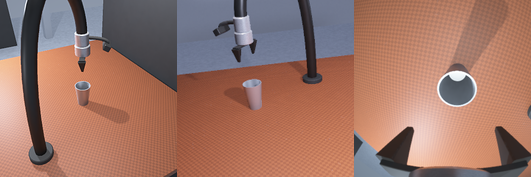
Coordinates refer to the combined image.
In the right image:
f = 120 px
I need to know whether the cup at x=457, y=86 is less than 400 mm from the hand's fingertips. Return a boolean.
true

